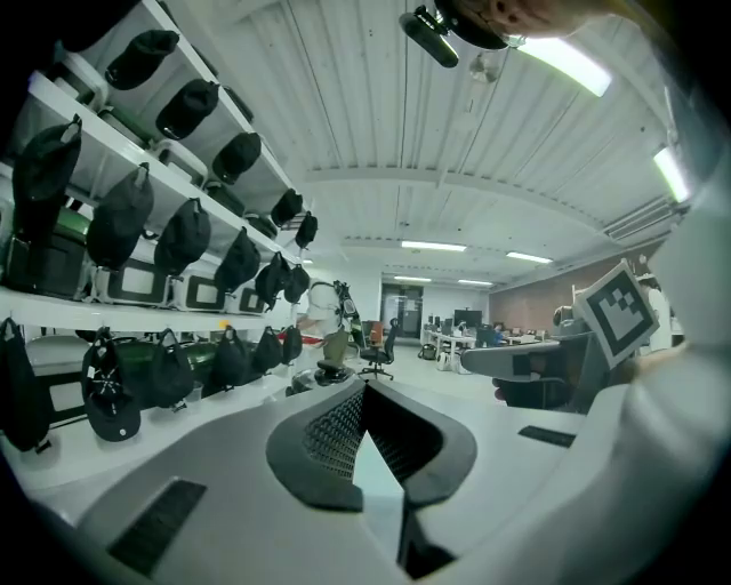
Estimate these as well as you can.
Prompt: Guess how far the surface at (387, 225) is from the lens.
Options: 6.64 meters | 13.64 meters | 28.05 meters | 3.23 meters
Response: 3.23 meters

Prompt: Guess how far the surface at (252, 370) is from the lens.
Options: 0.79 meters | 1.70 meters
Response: 0.79 meters

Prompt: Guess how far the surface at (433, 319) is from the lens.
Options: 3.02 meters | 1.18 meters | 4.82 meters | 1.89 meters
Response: 4.82 meters

